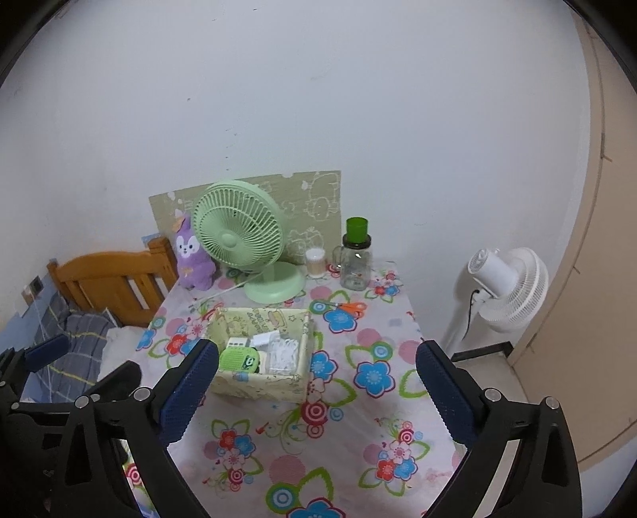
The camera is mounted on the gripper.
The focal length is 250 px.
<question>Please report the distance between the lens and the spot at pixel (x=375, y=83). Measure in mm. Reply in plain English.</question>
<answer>It's about 462mm away.</answer>
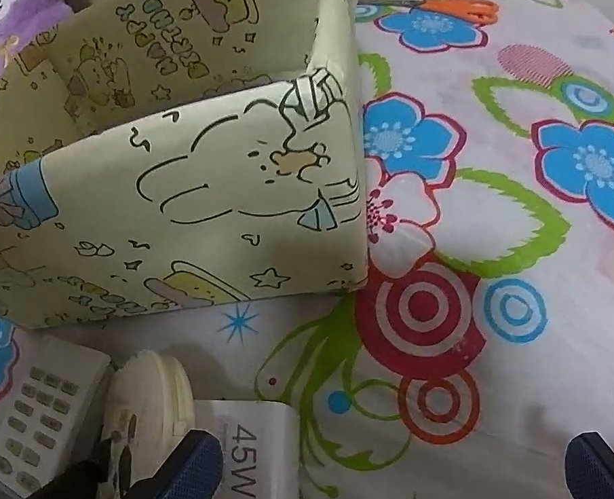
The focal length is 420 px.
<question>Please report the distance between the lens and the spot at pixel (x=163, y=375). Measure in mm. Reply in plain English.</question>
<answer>It's about 122mm away.</answer>
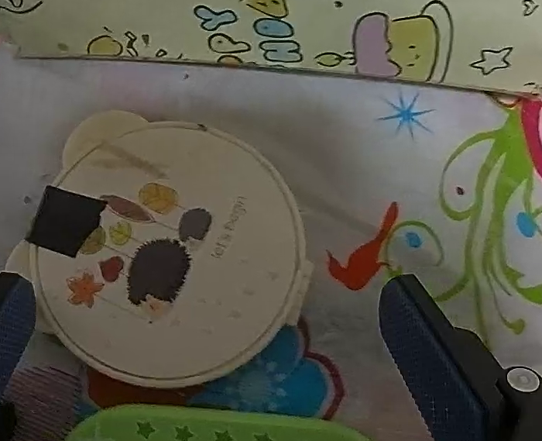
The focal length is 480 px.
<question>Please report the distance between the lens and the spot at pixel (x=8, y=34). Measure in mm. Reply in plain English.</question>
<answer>It's about 128mm away.</answer>
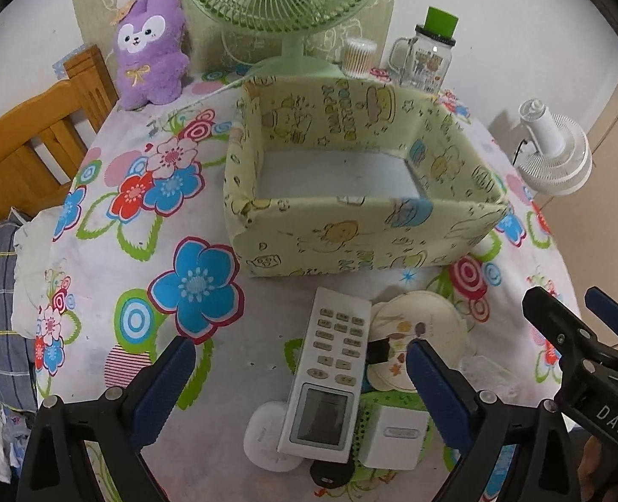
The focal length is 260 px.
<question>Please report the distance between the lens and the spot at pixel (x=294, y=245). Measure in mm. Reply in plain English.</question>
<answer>It's about 163mm away.</answer>
